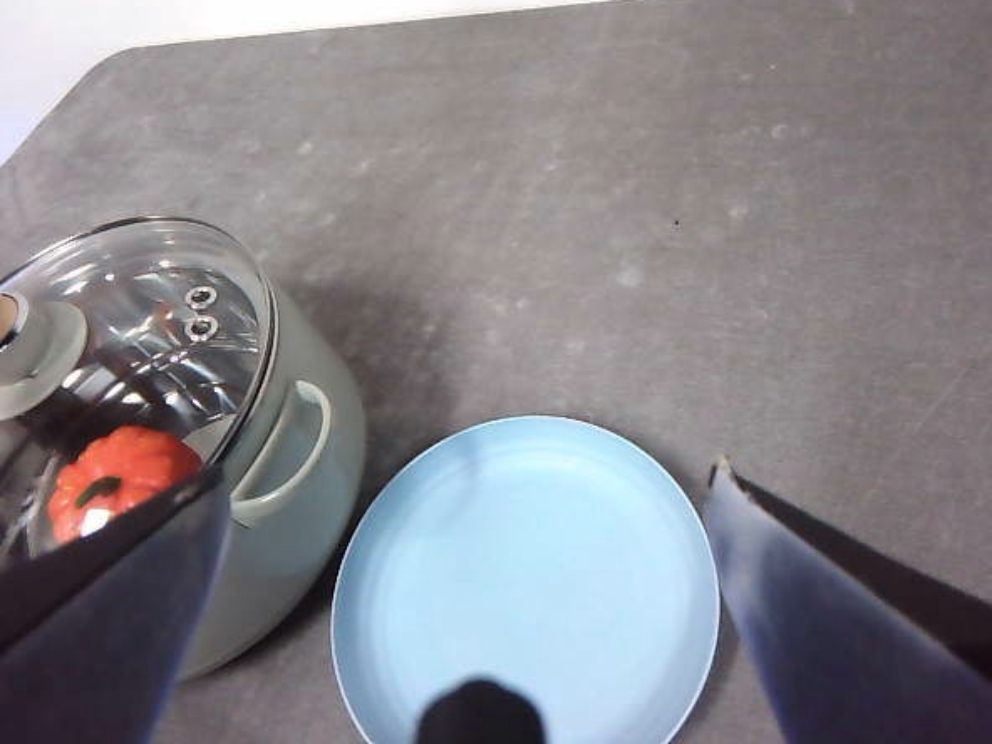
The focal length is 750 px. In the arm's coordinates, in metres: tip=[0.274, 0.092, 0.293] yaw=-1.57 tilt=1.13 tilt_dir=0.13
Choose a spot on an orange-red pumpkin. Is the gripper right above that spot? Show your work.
Orange-red pumpkin: at (123, 475)
Where the gripper would land: below the image
Error right in the image: about -0.231 m
Error up in the image: about 0.143 m
Image right, in the arm's axes = (cos(yaw), sin(yaw)) = (cos(-1.57), sin(-1.57)) = (0.001, -1.000)
Image up, in the arm's axes = (-sin(yaw), cos(yaw)) = (1.000, 0.001)
Move = error right * image right + error up * image up = -0.231 * (0.001, -1.000) + 0.143 * (1.000, 0.001) = (0.143, 0.231) m
New position = tip + move = (0.274, 0.092) + (0.143, 0.231) = (0.417, 0.323) m
Length of the move = sqrt(0.143^2 + 0.231^2) = 0.272 m
Lined up (within 0.02 m)? 0.272 >= 0.02, so no
